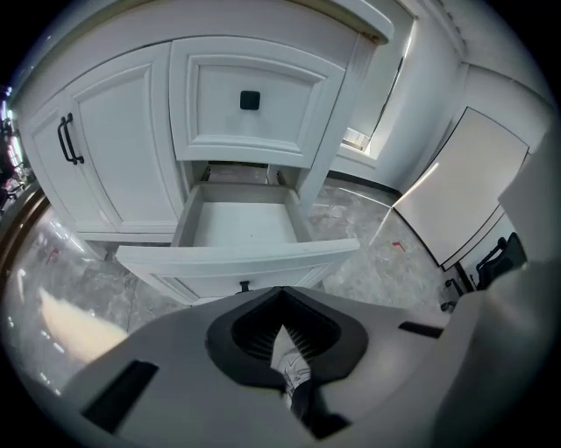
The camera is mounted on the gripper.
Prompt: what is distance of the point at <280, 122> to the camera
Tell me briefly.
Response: 214 mm from the camera.

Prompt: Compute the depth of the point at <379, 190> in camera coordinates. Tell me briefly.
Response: Around 1780 mm.

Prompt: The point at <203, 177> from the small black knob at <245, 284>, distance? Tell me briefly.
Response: Looks like 396 mm.

